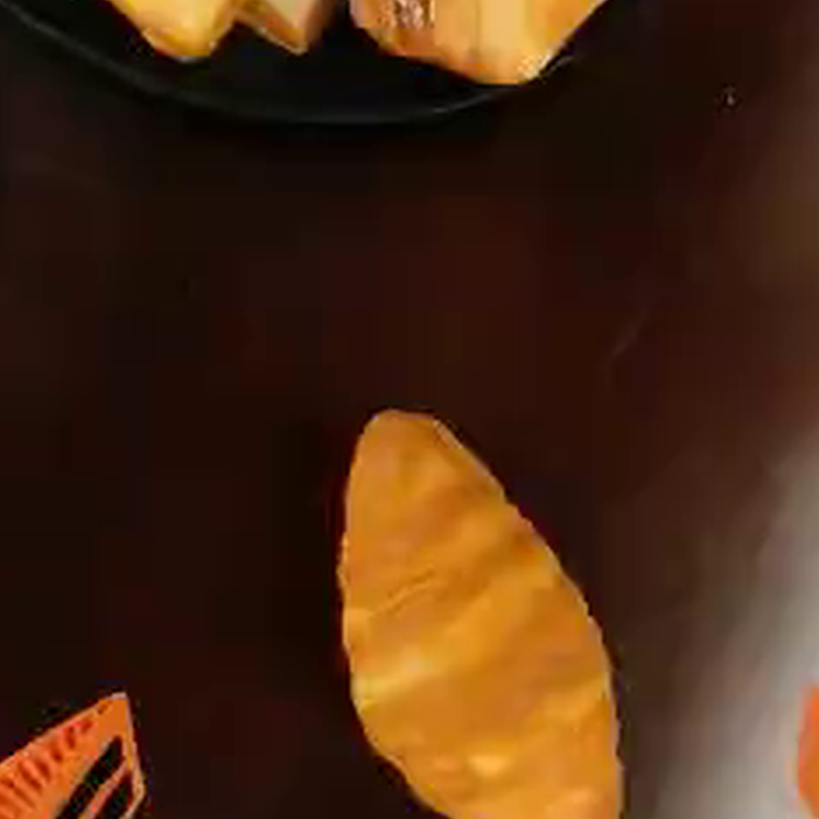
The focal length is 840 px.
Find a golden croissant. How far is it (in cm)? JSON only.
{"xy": [470, 635], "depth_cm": 20.6}
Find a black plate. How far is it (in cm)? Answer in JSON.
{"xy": [344, 82], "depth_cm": 21.8}
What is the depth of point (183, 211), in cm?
22.3
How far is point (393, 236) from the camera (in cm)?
23.3
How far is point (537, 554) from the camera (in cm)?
21.8
